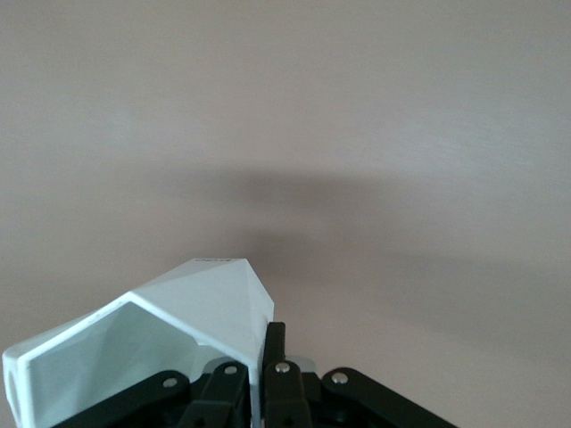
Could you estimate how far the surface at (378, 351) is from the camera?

33.4 cm or so.

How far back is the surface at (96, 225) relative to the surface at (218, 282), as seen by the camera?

It's 23.6 cm farther away.

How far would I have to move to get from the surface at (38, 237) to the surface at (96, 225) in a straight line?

About 9.5 cm, straight-line.

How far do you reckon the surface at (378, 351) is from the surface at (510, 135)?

That's roughly 22.5 cm.

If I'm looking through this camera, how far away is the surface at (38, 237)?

Around 43.0 cm.

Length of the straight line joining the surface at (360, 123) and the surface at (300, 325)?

They're about 20.6 cm apart.

